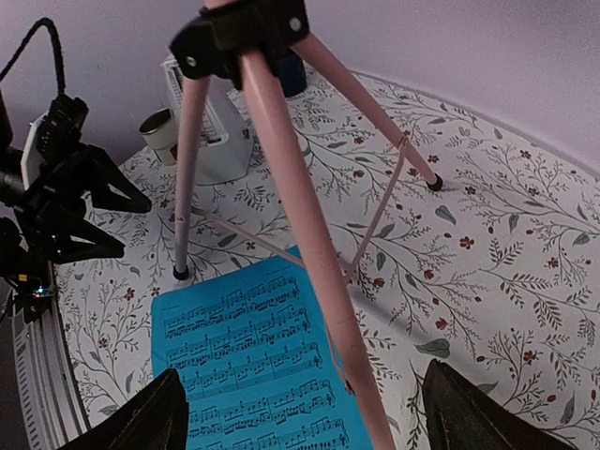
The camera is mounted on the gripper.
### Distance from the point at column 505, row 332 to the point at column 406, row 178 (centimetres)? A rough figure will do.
roughly 23 centimetres

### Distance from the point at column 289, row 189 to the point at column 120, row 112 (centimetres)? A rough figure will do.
roughly 69 centimetres

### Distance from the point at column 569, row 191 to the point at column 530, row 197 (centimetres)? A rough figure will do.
roughly 7 centimetres

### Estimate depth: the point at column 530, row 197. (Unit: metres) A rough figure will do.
roughly 0.33 metres

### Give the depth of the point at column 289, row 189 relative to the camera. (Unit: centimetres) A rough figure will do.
roughly 11 centimetres

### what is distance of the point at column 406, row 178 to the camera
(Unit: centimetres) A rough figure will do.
roughly 40 centimetres

